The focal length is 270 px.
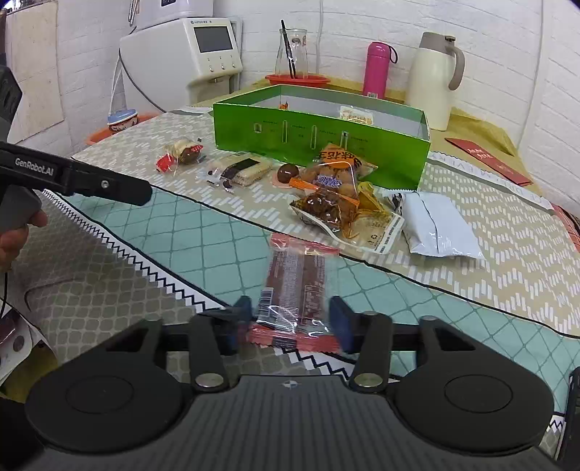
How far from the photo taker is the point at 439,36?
0.44 meters

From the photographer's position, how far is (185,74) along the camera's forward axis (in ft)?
2.22

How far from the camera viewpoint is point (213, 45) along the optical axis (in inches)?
26.67

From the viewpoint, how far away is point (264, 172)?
30.1cm

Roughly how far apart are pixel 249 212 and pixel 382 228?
0.392 ft

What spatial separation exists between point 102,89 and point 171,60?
42.0cm

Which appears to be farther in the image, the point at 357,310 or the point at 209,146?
the point at 209,146

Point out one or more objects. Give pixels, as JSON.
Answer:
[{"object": "flat red-and-brown clear-wrapped snack packet", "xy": [295, 286]}]

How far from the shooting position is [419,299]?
0.578 feet

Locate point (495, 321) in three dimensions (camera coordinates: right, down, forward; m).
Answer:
(0.157, 0.065, 0.156)

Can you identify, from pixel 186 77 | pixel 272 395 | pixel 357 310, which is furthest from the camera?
pixel 186 77

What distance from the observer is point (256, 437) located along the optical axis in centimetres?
4.0

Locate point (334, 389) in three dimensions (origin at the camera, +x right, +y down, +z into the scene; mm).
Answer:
(10, 35, 53)

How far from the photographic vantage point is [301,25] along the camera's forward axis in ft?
2.16

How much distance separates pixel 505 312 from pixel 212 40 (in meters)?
0.95

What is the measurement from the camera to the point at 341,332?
10.1cm

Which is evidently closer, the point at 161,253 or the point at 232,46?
the point at 161,253

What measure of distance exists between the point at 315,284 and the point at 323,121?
0.20m
